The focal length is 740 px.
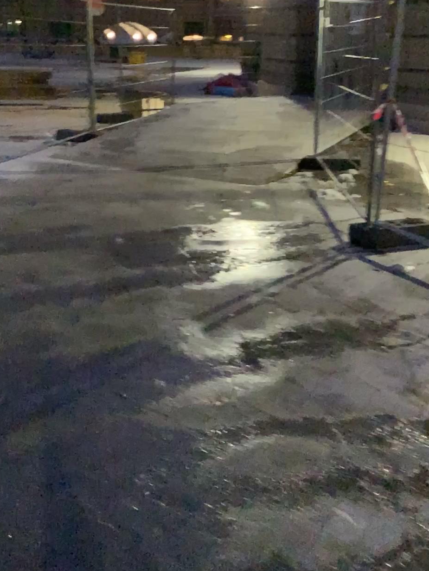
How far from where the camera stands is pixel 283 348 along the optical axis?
12.0 feet

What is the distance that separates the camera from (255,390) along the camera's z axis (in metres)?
3.24

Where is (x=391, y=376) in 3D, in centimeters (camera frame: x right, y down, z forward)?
(80, 41, 339)

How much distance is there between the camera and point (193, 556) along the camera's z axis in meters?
2.21

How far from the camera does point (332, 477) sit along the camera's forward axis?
2.64 metres

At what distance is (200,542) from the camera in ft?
7.45

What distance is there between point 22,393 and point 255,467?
1.07 metres

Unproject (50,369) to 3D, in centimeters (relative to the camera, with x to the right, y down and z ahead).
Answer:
(-74, 38, 336)

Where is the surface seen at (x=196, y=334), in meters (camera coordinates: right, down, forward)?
(-0.09, 0.25, 3.80)

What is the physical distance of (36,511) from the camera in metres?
2.38

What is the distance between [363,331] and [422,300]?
2.08ft

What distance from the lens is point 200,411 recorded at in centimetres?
304

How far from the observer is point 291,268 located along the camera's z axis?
4791 millimetres

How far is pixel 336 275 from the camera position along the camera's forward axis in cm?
468
